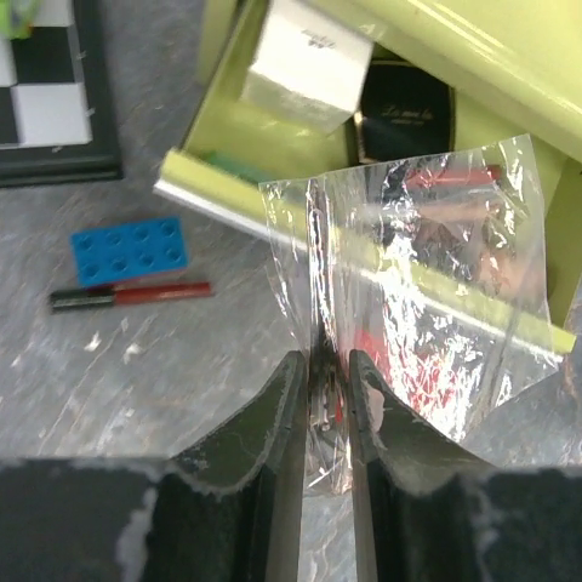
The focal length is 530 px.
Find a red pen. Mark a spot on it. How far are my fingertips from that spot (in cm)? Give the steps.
Where the fingertips would meet: pixel (326, 358), depth ≈ 14.9 cm
Red pen: pixel (108, 296), depth ≈ 33.6 cm
Ahead = object depth − fingertip depth = 33.6 − 14.9 = 18.7 cm
Right of the fingertips ≈ -14.3 cm
Down from the fingertips ≈ -1.6 cm
Distance = √(ahead² + right² + down²) = √(18.7² + (-14.3)² + (-1.6)²) = 23.6 cm
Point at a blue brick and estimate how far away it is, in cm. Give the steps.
Location: (137, 249)
Opposite edges: (76, 260), (182, 241)
Size in the image = √((182 − 76)² + (260 − 241)²) = 108 px
Real size ≈ 6.2 cm
Depth = focal length × real size / size in the image = 530 × 6.2 / 108 = 30.4 cm
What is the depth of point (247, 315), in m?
0.38
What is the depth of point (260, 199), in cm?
24.8
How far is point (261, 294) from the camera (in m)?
0.38
